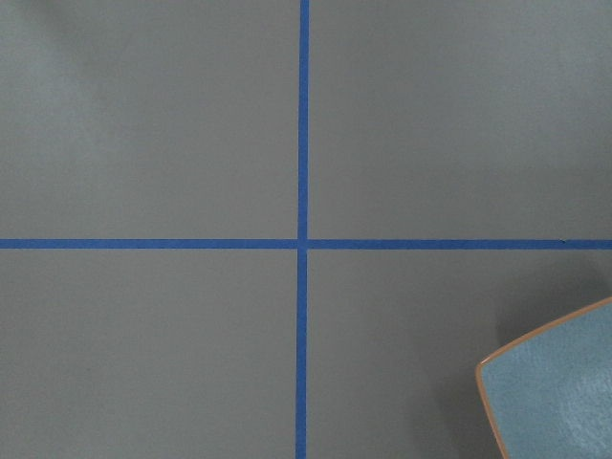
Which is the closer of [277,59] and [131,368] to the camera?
[131,368]

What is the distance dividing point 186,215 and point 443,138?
28.2cm

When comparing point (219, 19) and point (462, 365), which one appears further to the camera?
point (219, 19)

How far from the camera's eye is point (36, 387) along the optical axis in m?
0.431

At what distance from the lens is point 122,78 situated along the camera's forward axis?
481 millimetres

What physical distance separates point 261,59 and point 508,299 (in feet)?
1.189

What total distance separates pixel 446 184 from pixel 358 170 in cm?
9.3

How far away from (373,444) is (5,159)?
475 millimetres

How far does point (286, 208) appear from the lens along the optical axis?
1.512 ft

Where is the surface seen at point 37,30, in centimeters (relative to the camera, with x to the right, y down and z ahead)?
(-29.8, -22.4, 49.0)

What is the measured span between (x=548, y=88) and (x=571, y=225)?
0.498 ft

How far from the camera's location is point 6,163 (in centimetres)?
46.5

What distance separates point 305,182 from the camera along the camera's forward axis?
0.465m

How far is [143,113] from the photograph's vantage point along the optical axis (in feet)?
1.560

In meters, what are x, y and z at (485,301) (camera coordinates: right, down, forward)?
(0.180, 0.071, 0.447)

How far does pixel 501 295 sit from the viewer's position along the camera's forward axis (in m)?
0.448

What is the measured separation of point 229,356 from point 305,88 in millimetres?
291

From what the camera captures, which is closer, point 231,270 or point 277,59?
point 231,270

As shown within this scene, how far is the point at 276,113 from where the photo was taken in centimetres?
47.7

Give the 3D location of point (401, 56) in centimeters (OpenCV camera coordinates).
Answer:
(10.5, -19.2, 48.8)

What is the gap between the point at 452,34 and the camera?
493mm
